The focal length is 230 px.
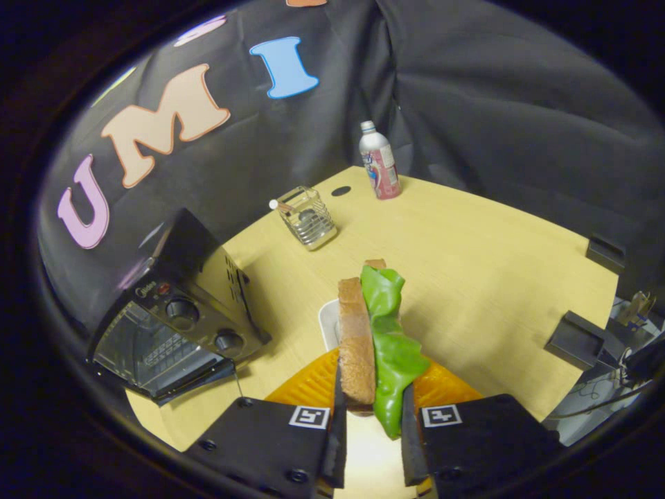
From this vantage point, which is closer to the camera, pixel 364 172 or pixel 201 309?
pixel 201 309

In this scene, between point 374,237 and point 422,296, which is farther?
point 374,237

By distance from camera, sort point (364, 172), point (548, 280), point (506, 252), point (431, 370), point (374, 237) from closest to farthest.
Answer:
point (431, 370), point (548, 280), point (506, 252), point (374, 237), point (364, 172)

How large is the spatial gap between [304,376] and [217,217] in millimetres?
644

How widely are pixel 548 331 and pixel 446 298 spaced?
5.69 inches

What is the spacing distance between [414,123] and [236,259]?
0.83 metres

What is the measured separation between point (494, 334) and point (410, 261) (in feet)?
0.55

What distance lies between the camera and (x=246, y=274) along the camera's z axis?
430mm

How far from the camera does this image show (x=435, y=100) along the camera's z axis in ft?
1.85

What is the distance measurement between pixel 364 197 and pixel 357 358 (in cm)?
45.8

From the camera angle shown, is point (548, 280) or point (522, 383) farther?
point (548, 280)

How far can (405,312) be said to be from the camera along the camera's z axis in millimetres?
253

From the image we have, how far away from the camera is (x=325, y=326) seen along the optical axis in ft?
0.75

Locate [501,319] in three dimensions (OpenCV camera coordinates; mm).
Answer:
(189, 93, 195)

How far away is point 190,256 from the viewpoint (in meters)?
0.23

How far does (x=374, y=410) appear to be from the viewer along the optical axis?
0.255 feet

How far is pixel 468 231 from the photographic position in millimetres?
317

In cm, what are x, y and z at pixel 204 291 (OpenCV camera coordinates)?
(-13.3, 4.6, 20.3)

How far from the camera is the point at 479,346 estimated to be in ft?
0.60

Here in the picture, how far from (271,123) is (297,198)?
0.37 meters

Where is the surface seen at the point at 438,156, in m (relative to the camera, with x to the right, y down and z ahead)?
(0.402, -0.435, 0.760)

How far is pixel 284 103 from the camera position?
52.9cm

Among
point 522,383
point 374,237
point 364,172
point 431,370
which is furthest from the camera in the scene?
point 364,172
